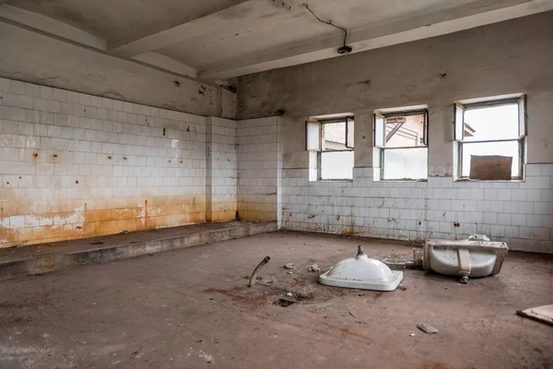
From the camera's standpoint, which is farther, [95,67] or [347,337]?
[95,67]

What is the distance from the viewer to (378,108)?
6230mm

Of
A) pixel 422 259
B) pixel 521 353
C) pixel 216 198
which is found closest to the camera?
pixel 521 353

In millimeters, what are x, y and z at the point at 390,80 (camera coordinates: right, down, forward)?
(1939, -1766, 6117)

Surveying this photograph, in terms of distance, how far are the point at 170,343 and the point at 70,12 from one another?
4586mm

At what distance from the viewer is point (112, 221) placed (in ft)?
18.7

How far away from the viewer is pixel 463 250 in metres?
3.76

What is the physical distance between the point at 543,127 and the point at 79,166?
6585mm

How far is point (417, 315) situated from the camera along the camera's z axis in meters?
2.78

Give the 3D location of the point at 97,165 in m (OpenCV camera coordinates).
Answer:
(-2.75, -0.29, 5.51)

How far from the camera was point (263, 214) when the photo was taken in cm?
746

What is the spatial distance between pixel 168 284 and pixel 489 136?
5011 mm

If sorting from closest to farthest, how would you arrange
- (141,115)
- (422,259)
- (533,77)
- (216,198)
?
(422,259) < (533,77) < (141,115) < (216,198)

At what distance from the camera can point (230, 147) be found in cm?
770

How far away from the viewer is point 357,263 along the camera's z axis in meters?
3.54

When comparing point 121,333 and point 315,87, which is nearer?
point 121,333

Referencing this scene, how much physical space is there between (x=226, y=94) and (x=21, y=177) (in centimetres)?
423

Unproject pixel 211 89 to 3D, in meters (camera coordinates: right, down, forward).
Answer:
(-1.35, -1.97, 7.48)

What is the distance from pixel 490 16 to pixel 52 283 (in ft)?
19.0

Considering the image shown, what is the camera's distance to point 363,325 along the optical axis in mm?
2607

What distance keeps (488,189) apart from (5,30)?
696 cm

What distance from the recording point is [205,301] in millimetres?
3121

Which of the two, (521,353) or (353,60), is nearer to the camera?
(521,353)
